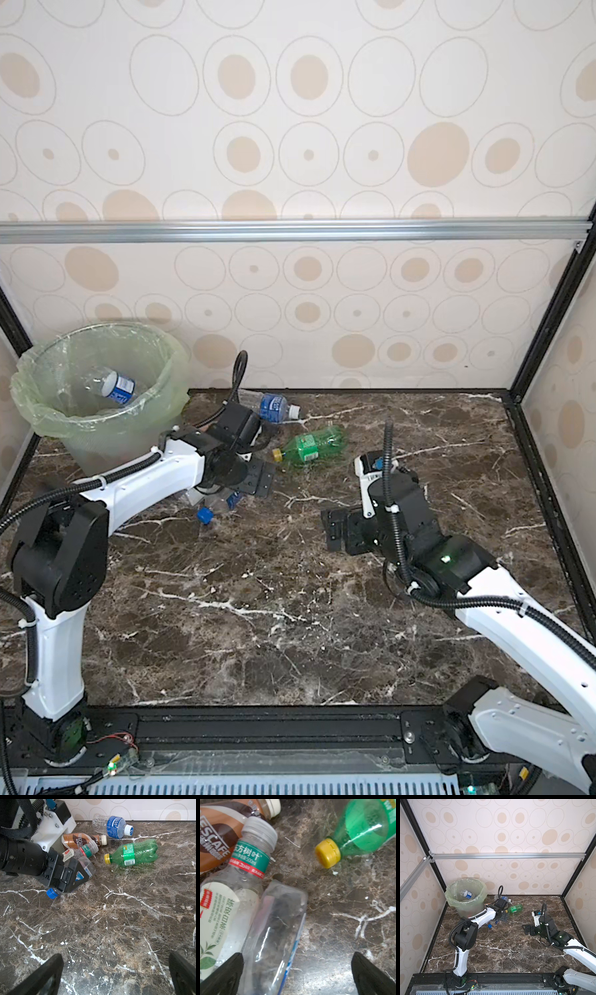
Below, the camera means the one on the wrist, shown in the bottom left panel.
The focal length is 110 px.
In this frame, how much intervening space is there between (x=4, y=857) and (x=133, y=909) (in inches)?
10.52

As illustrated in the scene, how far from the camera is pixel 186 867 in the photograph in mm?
282

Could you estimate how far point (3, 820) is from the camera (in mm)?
152

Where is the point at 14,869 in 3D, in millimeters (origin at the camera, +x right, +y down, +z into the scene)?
(-129, -41, 199)

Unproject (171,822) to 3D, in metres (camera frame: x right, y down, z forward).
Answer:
(0.273, -0.260, 0.368)

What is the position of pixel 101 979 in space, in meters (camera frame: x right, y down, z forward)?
(0.010, 0.175, 0.253)

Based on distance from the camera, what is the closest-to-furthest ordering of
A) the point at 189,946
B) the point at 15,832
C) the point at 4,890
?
the point at 15,832 → the point at 189,946 → the point at 4,890

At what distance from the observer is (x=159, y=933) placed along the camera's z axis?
0.799 ft

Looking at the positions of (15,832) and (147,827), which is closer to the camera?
(15,832)

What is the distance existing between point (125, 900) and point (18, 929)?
1.151 feet

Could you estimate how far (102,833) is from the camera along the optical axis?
43.2 cm

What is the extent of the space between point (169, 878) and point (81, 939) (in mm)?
294

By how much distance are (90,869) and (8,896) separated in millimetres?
347

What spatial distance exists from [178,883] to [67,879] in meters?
0.285

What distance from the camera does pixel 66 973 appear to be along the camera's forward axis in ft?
0.943

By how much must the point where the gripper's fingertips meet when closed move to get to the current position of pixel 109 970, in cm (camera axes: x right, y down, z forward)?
(1.4, 10.9, 16.0)

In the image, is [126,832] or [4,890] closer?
[126,832]

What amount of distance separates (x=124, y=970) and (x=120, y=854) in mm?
284

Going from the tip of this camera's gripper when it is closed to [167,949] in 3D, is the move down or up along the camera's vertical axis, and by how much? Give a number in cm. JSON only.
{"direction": "down", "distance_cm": 6.0}

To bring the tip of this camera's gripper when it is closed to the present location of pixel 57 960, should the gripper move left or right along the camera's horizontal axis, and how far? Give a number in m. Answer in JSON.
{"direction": "left", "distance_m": 0.047}

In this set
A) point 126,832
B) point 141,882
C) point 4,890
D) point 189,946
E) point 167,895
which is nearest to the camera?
point 189,946

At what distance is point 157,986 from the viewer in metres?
0.209

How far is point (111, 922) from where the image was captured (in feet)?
0.972

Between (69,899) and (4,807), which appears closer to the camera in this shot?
(4,807)

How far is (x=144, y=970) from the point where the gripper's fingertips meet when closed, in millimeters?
189

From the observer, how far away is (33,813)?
0.150 meters

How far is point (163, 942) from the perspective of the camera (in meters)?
0.233
